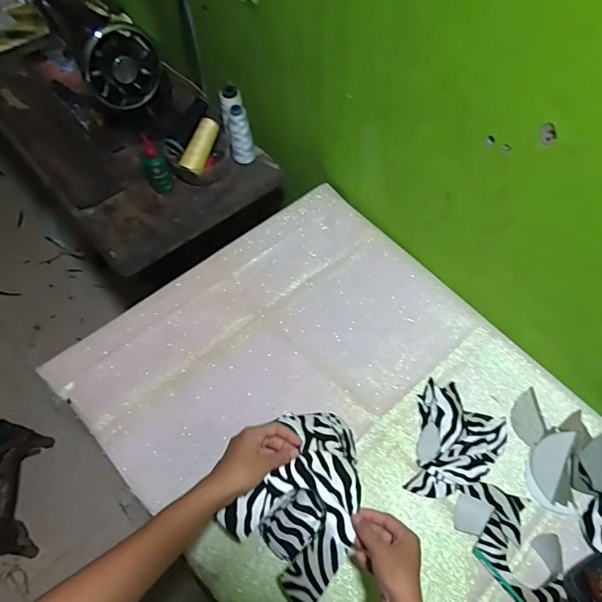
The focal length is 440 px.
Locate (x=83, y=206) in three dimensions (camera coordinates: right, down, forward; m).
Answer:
(-0.424, -0.180, 0.934)

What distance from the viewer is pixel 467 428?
0.654 m

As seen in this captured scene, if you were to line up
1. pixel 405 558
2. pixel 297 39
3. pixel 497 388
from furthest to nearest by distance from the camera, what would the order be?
pixel 297 39 → pixel 497 388 → pixel 405 558

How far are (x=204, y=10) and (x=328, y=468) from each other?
36.89 inches

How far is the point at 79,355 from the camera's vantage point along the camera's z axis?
74.2 centimetres

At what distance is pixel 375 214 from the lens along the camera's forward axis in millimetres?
838

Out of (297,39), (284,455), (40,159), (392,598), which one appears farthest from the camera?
(40,159)

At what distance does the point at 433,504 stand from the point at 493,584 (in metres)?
0.124

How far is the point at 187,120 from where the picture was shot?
94.6 cm

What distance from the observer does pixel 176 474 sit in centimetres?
64.8

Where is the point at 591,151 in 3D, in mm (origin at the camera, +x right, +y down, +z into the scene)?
(320, -162, 478)

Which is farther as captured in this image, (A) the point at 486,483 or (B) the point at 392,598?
(A) the point at 486,483

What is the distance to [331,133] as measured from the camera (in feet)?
2.737

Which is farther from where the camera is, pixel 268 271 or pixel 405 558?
pixel 268 271

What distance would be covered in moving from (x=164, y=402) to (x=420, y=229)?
51.4cm

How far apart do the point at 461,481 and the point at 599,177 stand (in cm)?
43.2

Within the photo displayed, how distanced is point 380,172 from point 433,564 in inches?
24.39

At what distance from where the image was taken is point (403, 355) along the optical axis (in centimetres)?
73.2

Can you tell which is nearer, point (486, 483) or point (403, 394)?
point (486, 483)

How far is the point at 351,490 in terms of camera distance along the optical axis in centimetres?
52.6

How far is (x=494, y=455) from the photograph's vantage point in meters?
0.629

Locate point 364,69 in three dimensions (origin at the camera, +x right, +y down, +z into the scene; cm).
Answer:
(9.6, -33.6, 68.4)

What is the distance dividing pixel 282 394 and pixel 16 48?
109.1cm
